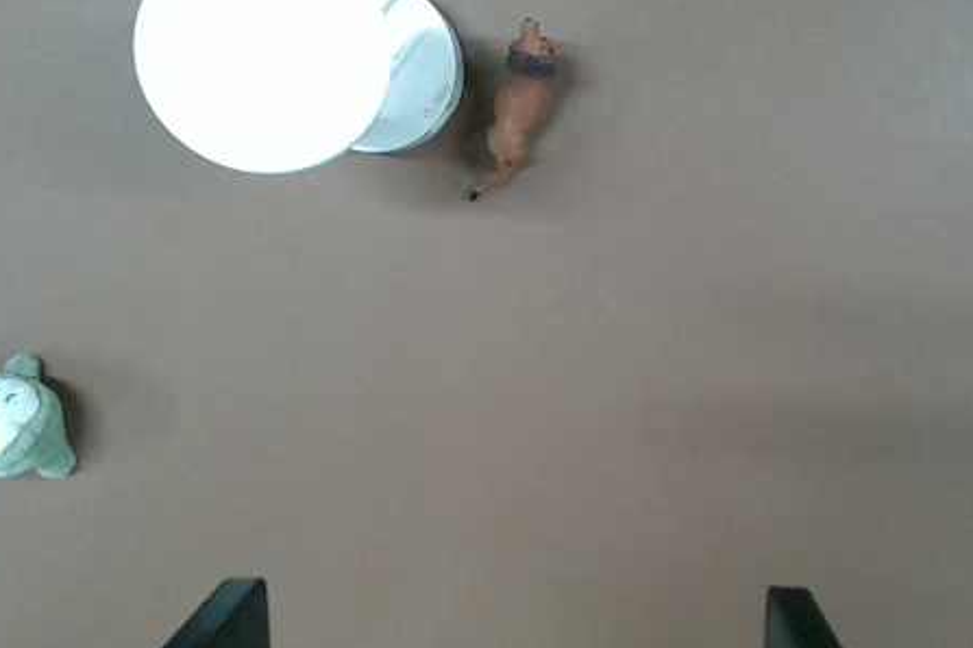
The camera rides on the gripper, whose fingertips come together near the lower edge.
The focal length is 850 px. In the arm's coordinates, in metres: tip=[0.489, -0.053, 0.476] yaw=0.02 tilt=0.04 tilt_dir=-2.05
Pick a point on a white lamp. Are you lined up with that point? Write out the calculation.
White lamp: at (281, 61)
Going straight down, the gripper lands at: (571, 317)
Gap right in the image ≈ -0.128 m
Gap up in the image ≈ 0.154 m
Image right, in the arm's axes = (cos(yaw), sin(yaw)) = (cos(0.02), sin(0.02)) = (1.000, 0.020)
Image up, in the arm's axes = (-sin(yaw), cos(yaw)) = (-0.020, 1.000)
Move = gap right · image right + gap up · image up = -0.128 · (1.000, 0.020) + 0.154 · (-0.020, 1.000) = (-0.131, 0.151) m
Target = tip + move = (0.489, -0.053) + (-0.131, 0.151) = (0.358, 0.098) m
Length of the move = √((-0.131)² + 0.151²) = 0.200 m
Lined up (within 0.02 m)? 0.200 ≥ 0.02, so no
